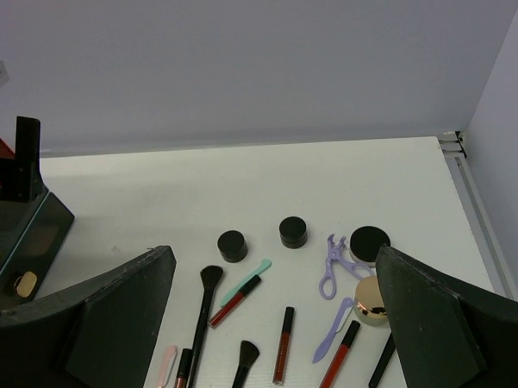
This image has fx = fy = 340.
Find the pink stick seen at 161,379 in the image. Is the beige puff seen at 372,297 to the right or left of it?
right

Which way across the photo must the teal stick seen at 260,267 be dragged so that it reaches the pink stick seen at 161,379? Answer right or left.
left

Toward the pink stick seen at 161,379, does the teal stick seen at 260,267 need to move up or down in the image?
down

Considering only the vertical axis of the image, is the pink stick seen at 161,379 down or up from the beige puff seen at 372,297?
down

